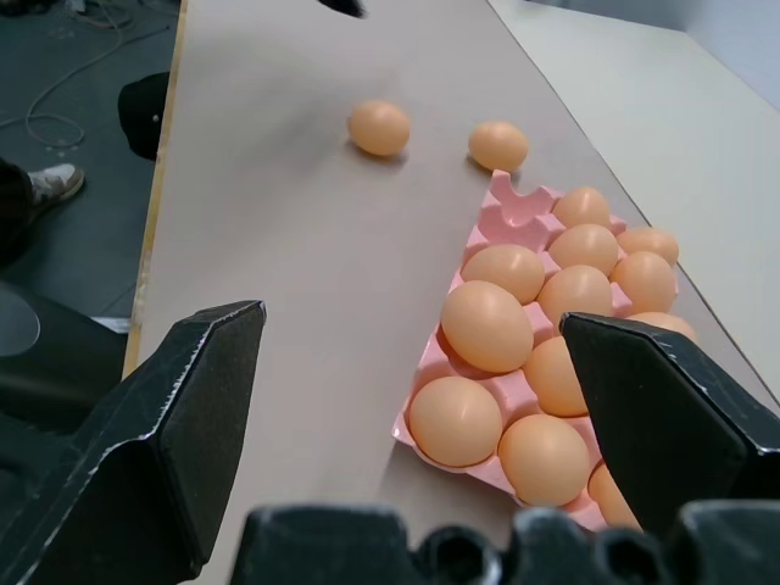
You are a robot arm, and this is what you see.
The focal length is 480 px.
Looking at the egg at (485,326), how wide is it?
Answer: about 1.9 inches
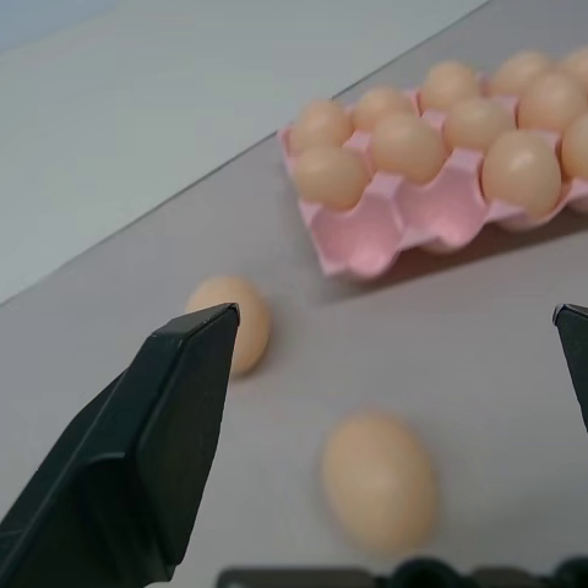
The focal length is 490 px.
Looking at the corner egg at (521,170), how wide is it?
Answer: about 1.6 inches
